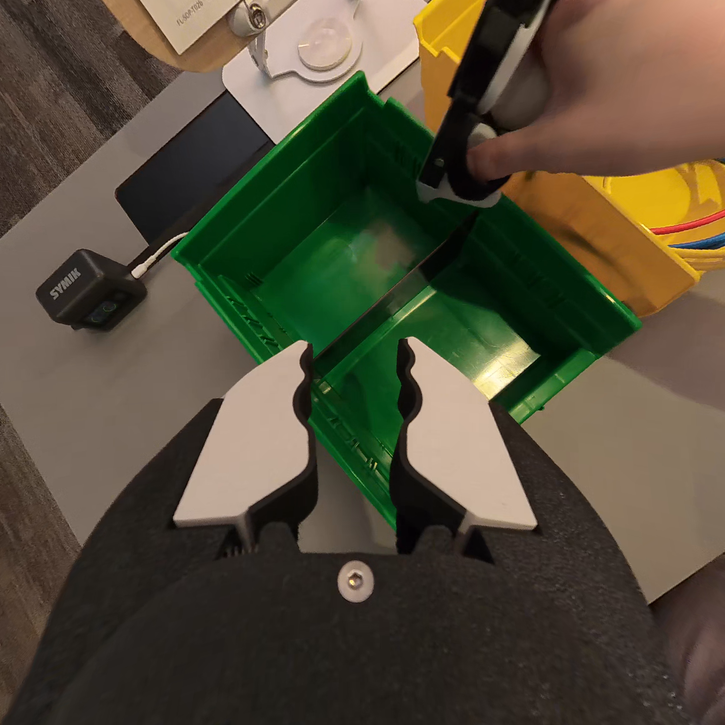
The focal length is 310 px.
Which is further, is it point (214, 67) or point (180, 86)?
point (180, 86)

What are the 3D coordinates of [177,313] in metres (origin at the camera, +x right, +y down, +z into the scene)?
(-0.215, -0.056, 0.359)

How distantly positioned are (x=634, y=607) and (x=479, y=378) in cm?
26.8

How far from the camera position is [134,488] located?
2.60 inches

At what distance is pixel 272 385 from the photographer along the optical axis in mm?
98

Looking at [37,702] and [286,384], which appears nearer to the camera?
[37,702]

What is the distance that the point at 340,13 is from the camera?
35.7 centimetres

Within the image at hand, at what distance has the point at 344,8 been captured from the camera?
35.7 cm

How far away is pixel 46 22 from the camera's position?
1383mm

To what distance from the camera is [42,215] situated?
397mm

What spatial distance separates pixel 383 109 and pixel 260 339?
0.693 feet

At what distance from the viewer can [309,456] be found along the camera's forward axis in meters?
0.074

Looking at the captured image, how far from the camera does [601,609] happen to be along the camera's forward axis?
5.0cm

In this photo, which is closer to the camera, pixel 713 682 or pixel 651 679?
pixel 651 679

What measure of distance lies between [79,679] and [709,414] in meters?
0.422

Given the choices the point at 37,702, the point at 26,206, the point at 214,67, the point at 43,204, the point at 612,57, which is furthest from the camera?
the point at 26,206

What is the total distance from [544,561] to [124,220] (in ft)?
1.658

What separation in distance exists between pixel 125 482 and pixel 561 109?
486mm

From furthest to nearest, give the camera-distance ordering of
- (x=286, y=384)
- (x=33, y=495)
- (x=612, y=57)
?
1. (x=33, y=495)
2. (x=612, y=57)
3. (x=286, y=384)

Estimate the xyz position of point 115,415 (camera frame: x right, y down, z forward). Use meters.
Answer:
(-0.288, 0.062, 0.357)

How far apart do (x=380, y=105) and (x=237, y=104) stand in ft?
0.758

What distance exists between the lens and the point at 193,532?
0.194ft

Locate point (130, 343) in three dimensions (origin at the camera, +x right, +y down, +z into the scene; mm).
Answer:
(-274, -22, 363)
